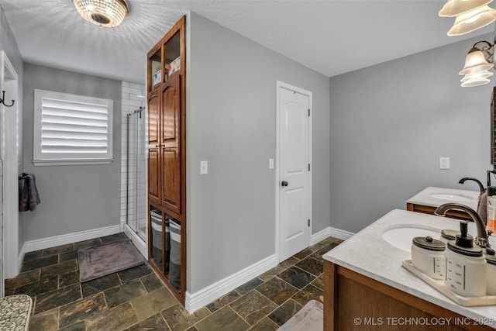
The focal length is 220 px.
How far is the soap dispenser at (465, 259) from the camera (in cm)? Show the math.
Edges: (465, 222), (466, 297)
Physical size ≈ 22.1 cm
Apparent size = √((466 − 465)² + (297 − 222)²) = 75 px
Depth = focal length × physical size ÷ apparent size = 220 × 22.1 ÷ 75 = 64.8 cm
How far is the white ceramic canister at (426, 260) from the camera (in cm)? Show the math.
Edges: (429, 236), (429, 277)
Physical size ≈ 14.3 cm
Apparent size = 277 − 236 = 41 px
Depth = focal length × physical size ÷ apparent size = 220 × 14.3 ÷ 41 = 76.7 cm
